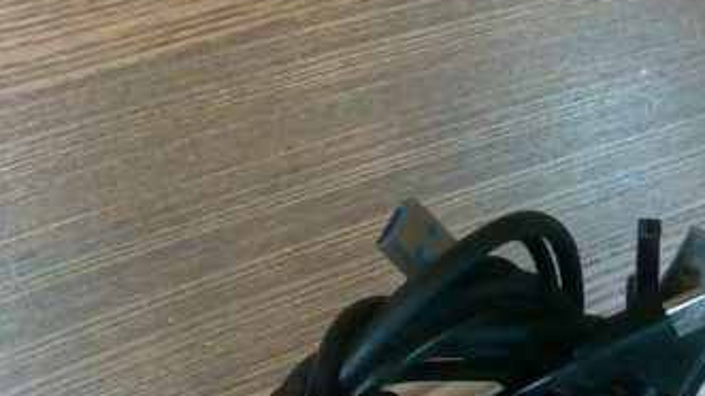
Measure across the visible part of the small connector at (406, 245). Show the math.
True span ≈ 1.1 cm
Opposite edges: (391, 261), (435, 217)
Span in pixels = √((435 − 391)² + (261 − 217)²) = 62 px
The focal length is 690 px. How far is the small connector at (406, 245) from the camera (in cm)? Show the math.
Depth = focal length × true span ÷ span in pixels = 690 × 1.1 ÷ 62 = 12.2 cm
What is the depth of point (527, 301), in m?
0.120
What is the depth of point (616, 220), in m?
0.286
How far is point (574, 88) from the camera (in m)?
0.284
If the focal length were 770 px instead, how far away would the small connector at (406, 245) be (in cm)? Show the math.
Depth = focal length × true span ÷ span in pixels = 770 × 1.1 ÷ 62 = 13.7 cm
